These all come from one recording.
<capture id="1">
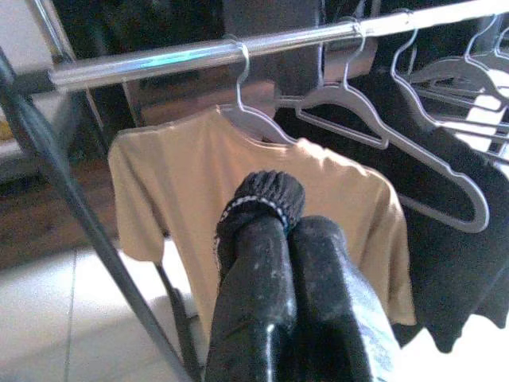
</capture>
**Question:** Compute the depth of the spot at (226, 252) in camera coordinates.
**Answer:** about 3.5 inches

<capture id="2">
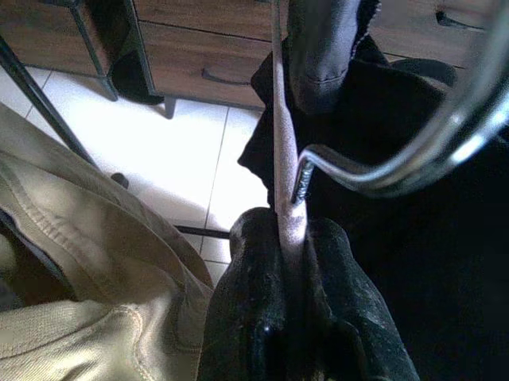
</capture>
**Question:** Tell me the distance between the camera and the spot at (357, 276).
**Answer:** about 2.6 inches

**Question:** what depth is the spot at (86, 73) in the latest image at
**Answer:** about 30.4 inches

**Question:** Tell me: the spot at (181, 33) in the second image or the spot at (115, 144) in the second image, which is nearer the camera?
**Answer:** the spot at (181, 33) in the second image

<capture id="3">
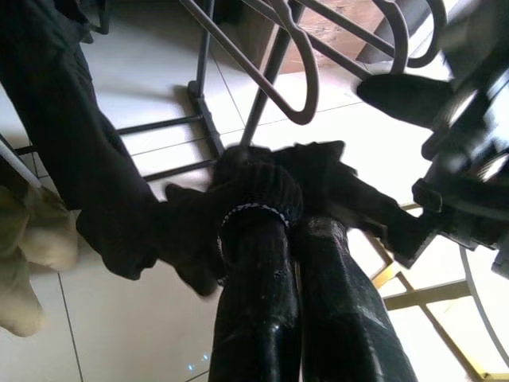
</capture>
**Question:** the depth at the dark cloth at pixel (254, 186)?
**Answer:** about 3.8 inches

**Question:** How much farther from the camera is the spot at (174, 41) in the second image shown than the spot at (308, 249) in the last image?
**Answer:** 22.3 inches

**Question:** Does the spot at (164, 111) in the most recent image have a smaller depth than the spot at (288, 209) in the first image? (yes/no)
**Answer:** no

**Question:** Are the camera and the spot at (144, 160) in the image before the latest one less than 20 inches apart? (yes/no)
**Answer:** no

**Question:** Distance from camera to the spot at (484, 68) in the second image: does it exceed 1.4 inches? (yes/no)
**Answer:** yes

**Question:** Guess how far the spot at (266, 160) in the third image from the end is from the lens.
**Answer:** about 15.4 inches

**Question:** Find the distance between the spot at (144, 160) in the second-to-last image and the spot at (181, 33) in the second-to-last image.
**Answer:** about 14.1 inches

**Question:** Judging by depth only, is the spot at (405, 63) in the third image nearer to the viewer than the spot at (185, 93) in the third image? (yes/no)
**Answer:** yes

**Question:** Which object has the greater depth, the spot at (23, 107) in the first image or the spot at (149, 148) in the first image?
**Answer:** the spot at (149, 148) in the first image

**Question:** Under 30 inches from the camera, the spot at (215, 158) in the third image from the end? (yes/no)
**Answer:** yes

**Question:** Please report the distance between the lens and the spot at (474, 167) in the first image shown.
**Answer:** about 14.4 inches

